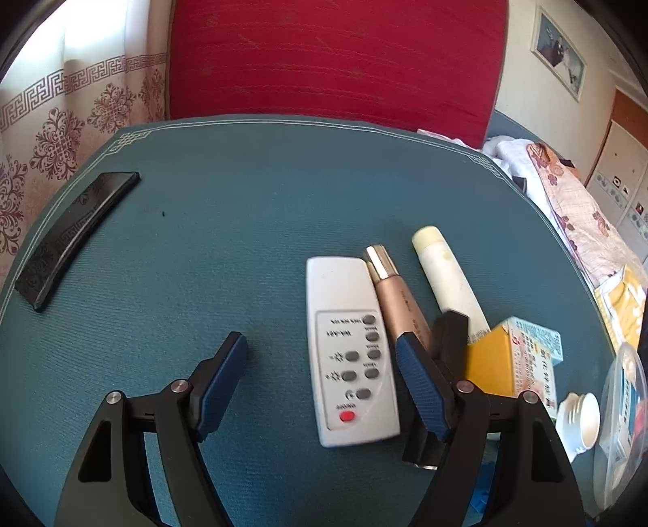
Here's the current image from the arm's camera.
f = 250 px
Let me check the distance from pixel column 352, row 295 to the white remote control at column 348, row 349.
It comes to 3.1 centimeters.
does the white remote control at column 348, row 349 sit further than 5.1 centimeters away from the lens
yep
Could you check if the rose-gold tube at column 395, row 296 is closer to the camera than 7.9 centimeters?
nope
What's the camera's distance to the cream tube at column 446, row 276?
Estimated at 14.1 centimeters.
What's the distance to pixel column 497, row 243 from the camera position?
I'd estimate 21.0 centimeters.
